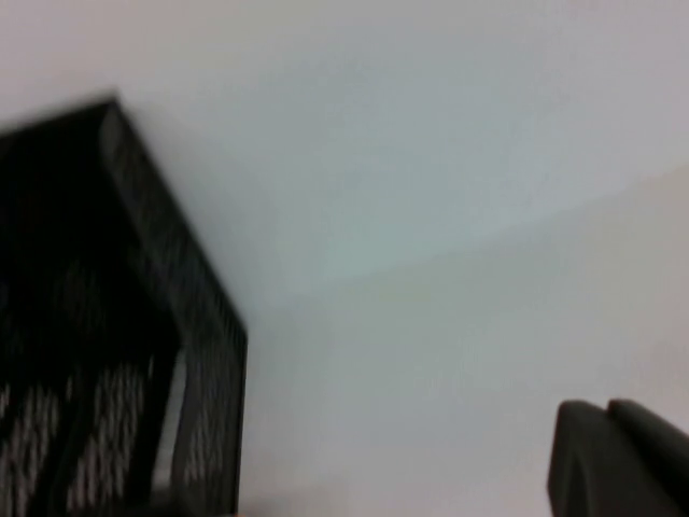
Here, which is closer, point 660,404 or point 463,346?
point 660,404

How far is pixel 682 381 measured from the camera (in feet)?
1.552

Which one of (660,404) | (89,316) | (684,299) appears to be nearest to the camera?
(660,404)

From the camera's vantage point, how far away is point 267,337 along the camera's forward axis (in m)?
0.651

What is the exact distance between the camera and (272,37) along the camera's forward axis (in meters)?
0.521

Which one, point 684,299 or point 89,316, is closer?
point 684,299

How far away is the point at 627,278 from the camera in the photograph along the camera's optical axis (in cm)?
57.3

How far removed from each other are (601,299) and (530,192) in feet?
0.440

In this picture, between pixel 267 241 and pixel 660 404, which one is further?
pixel 267 241

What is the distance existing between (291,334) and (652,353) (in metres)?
0.321

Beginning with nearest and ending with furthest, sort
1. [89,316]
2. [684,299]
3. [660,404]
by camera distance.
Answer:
1. [660,404]
2. [684,299]
3. [89,316]

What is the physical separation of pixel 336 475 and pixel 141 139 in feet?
1.043

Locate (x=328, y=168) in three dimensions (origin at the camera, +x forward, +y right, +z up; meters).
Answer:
(0.595, -0.012, 0.095)

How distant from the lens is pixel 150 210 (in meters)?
0.516

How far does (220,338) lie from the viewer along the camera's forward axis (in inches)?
22.97

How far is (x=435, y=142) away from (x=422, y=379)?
213 millimetres

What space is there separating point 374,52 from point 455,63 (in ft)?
0.233

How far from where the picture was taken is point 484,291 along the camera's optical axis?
2.010 ft

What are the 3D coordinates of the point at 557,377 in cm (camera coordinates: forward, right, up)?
(50.8, 16.6, -8.1)

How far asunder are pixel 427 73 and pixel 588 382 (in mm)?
282

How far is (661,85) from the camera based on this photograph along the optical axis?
1.931 feet

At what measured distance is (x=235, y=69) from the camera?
53.2 cm

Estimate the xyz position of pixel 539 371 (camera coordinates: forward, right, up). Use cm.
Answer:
(51.8, 15.6, -7.8)
